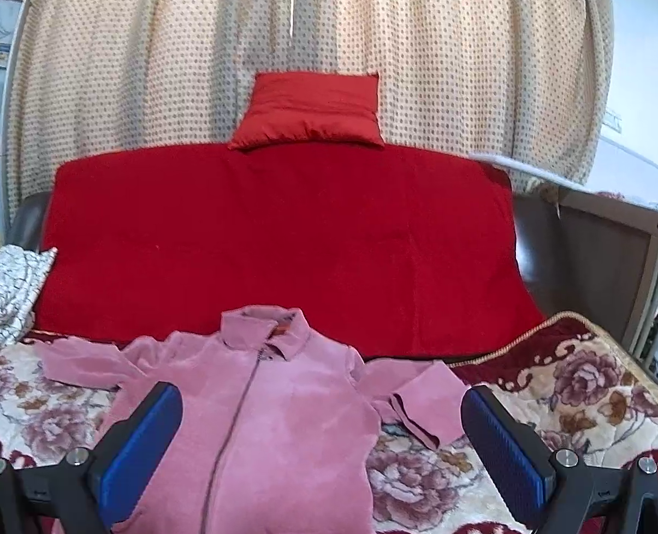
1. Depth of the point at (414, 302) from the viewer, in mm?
Around 691 mm.
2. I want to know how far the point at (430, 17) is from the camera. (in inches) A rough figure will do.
Around 33 in.
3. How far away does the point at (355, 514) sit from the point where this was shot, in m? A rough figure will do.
Around 0.28 m.
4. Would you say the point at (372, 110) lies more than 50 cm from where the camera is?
Yes.
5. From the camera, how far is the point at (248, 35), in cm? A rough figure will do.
Around 89 cm.
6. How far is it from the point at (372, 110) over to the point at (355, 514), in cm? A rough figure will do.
Around 96 cm.
